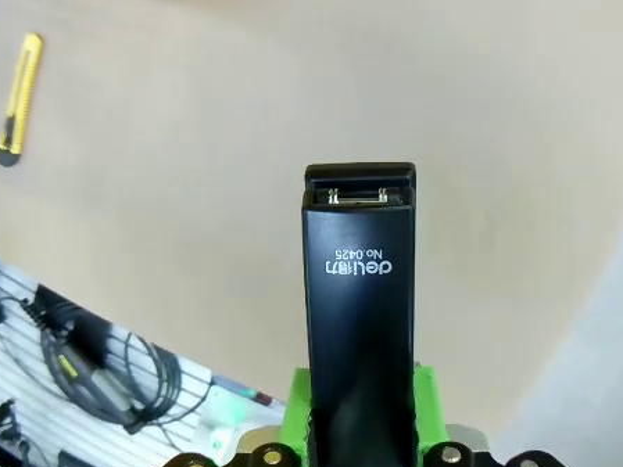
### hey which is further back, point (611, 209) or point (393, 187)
point (611, 209)

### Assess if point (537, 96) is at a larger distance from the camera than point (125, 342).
no

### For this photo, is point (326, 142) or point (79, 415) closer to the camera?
point (326, 142)

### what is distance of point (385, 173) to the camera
11.8 centimetres

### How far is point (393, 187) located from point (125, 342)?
66.8 centimetres

